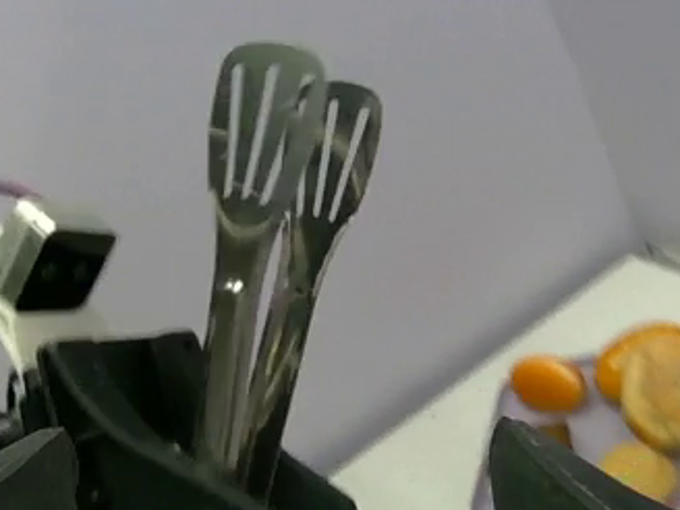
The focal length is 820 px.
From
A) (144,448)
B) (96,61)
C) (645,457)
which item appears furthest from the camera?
(96,61)

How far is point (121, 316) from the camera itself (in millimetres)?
798

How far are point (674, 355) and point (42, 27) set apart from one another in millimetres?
602

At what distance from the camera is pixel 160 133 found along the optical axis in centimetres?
76.5

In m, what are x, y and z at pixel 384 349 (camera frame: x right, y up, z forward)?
(0.049, -0.106, 0.910)

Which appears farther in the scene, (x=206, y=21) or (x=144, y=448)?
(x=206, y=21)

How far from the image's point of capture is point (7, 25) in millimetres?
697

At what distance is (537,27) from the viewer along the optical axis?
86.3 centimetres

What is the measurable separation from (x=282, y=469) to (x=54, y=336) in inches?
4.18

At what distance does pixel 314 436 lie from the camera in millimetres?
913

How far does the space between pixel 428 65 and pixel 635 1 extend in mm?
195

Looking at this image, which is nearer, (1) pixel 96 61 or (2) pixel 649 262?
(1) pixel 96 61

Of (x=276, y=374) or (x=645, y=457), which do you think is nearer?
(x=276, y=374)

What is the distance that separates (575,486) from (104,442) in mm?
219

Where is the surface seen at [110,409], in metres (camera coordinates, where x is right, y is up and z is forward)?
(-0.083, -0.056, 0.290)

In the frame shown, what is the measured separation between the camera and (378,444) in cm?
88.7

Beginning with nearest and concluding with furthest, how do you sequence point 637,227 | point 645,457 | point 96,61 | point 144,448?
point 144,448 < point 645,457 < point 96,61 < point 637,227

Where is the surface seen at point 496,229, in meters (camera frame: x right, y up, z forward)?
(0.171, 0.027, 0.913)

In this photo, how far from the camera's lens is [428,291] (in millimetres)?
907

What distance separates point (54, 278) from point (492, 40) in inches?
24.92

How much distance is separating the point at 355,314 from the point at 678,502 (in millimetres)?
376

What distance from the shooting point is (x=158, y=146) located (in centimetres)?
76.7

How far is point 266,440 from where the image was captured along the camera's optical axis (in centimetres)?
28.6
